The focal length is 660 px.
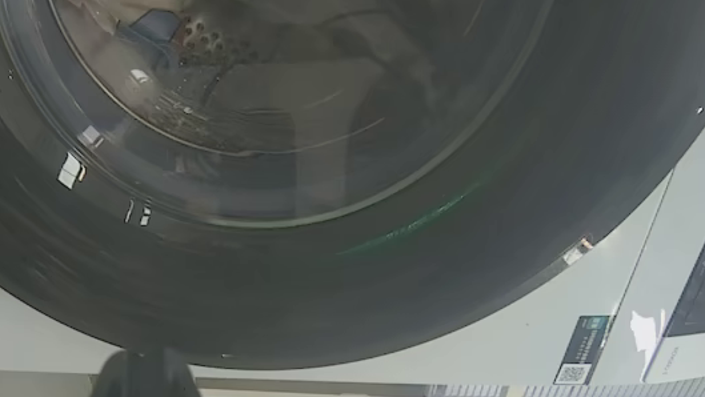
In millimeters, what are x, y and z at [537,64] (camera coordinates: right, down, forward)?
(90, -67, 378)

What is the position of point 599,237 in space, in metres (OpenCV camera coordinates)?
(0.124, 0.022, 0.388)

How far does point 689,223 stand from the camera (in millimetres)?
419

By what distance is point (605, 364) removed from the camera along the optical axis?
471 mm

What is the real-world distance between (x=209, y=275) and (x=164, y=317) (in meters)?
0.040

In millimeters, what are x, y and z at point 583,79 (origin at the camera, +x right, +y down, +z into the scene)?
(107, -57, 363)

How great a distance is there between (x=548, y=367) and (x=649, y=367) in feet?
0.200

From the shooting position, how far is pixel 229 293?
15.38 inches

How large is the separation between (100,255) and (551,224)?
9.79 inches

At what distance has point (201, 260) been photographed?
0.387m

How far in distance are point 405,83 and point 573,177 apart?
100 mm

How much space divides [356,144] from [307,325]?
11.2 cm

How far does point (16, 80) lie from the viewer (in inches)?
13.50

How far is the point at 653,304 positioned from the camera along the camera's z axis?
1.470 feet

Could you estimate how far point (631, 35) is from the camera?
348mm

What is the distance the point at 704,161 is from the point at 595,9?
10.6 centimetres

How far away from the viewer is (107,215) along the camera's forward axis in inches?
14.68

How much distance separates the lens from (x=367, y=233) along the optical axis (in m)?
0.396
